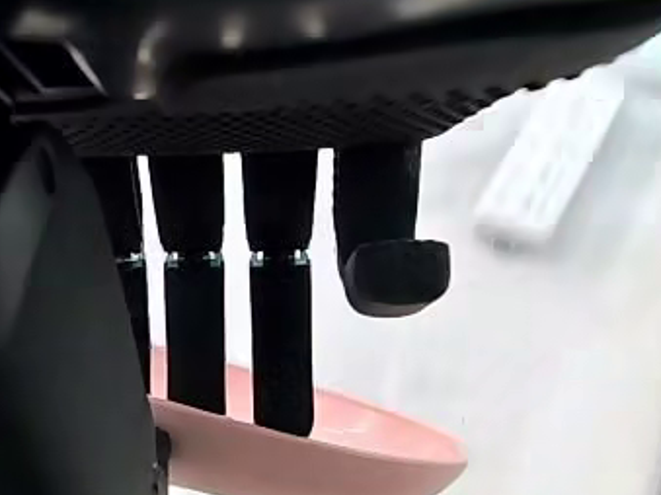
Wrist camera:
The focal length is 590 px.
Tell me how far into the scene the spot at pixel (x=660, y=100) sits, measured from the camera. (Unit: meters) Maybe 0.757 m.
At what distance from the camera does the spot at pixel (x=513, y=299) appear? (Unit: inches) Its depth is about 23.5 in.
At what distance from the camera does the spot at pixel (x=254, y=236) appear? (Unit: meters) I'd estimate 0.127 m.
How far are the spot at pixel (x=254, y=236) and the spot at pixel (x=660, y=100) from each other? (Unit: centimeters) roughly 75.2 cm
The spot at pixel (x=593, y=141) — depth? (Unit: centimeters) I'd say 69.1 cm.
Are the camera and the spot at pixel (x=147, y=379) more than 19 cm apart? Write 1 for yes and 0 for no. 0
